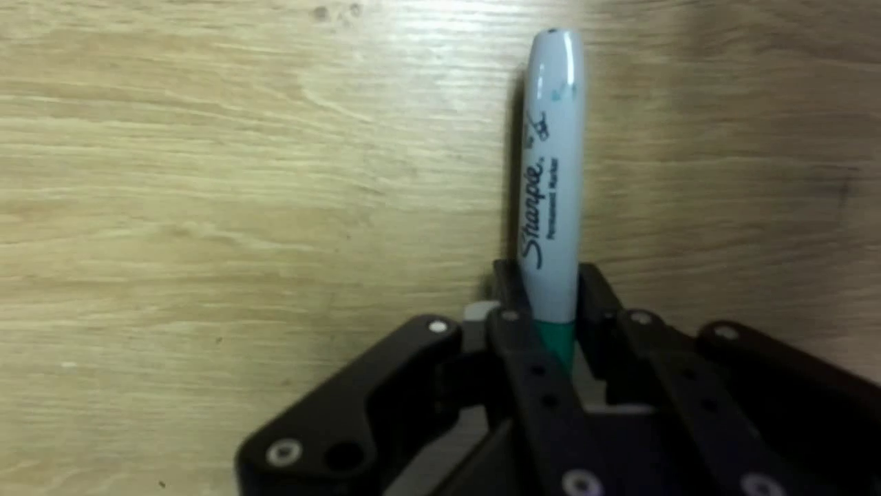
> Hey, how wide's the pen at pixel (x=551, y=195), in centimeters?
1.8 centimeters.
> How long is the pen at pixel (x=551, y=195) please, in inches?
3.4 inches.
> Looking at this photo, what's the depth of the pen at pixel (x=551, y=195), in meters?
0.149 meters.
